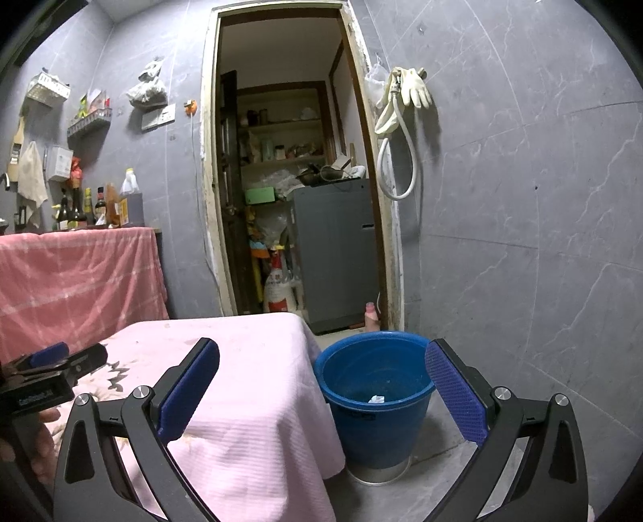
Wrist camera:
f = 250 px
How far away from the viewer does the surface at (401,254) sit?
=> approx. 1.004 m
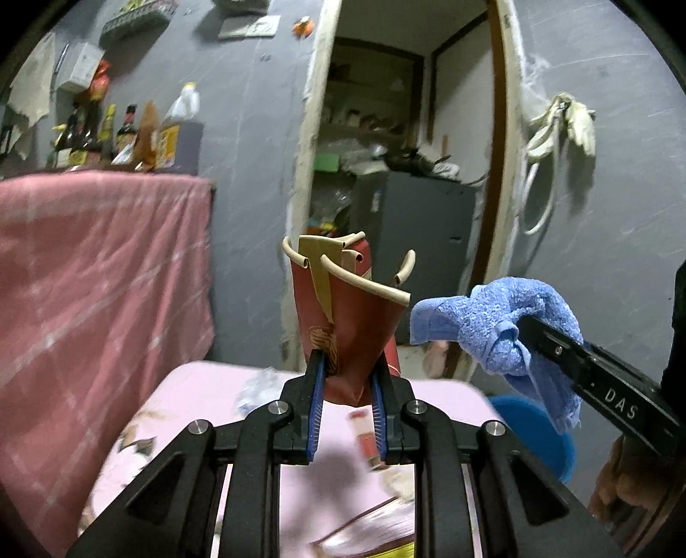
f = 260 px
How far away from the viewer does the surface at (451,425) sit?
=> approx. 0.065 m
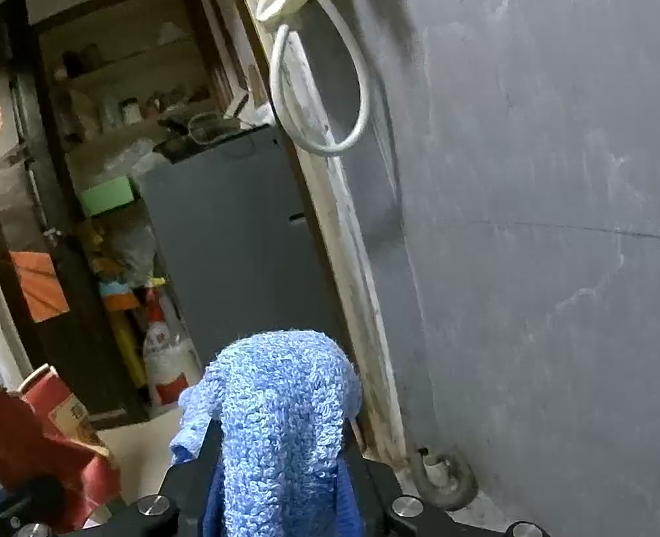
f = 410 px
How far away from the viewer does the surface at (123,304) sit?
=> approx. 1.442 m
